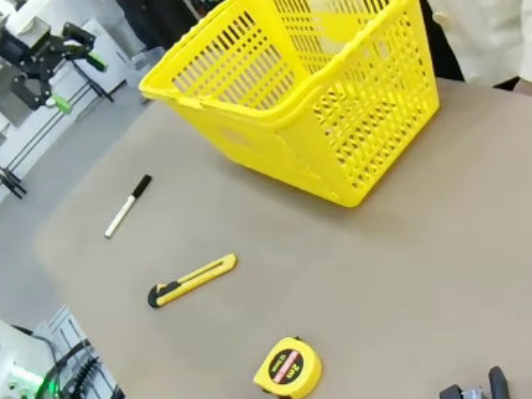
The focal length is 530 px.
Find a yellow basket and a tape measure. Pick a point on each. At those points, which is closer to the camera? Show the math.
Yellow basket: pixel (277, 55), depth ≈ 80.0 cm
Tape measure: pixel (289, 371), depth ≈ 51.7 cm
Depths: 51.7 < 80.0
Closer to the camera: tape measure
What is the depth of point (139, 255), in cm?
80.7
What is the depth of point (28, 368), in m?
0.952
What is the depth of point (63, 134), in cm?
424.8
